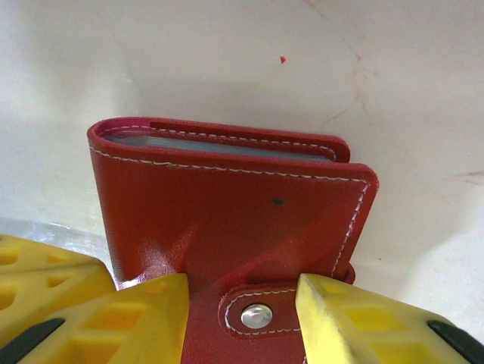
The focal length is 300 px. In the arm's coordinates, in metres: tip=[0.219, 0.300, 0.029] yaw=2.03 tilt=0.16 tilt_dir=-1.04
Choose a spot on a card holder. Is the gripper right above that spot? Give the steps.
Card holder: pixel (227, 219)
Spot straight below the gripper: (245, 288)
Error right in the picture ≈ -0.004 m
Error up in the picture ≈ 0.028 m
Picture right, in the arm's axes = (cos(yaw), sin(yaw)) = (cos(2.03), sin(2.03)) = (-0.443, 0.896)
Picture up, in the arm's axes = (-sin(yaw), cos(yaw)) = (-0.896, -0.443)
Move = error right * picture right + error up * picture up = -0.004 * (-0.443, 0.896) + 0.028 * (-0.896, -0.443) = (-0.023, -0.016) m
Goal = tip + move = (0.219, 0.300) + (-0.023, -0.016) = (0.196, 0.284) m
Distance to move = sqrt((-0.023)^2 + (-0.016)^2) = 0.028 m
Lined up (within 0.02 m)? 0.028 >= 0.02, so no
